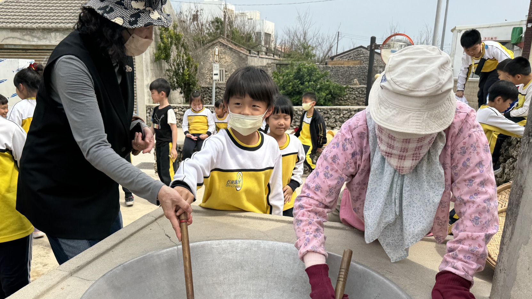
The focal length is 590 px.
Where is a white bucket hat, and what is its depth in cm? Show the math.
Pixel: (414, 92)
Edge pixels: (392, 129), (440, 50)
Size in pixels = sqrt((440 - 392)**2 + (129 - 50)**2) = 92 px
Real size ~ 27.1 cm
Depth = focal length * real size / size in pixels = 590 * 27.1 / 92 = 173.8 cm
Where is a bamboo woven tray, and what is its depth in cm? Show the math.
Pixel: (501, 217)
Edge pixels: (491, 267), (506, 183)
Size in pixels = sqrt((506 - 491)**2 + (267 - 183)**2) = 85 px
Real size ~ 35.8 cm
Depth = focal length * real size / size in pixels = 590 * 35.8 / 85 = 248.5 cm
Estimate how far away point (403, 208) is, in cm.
195.5
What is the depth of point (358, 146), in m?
1.969
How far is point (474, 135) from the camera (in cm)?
184.6
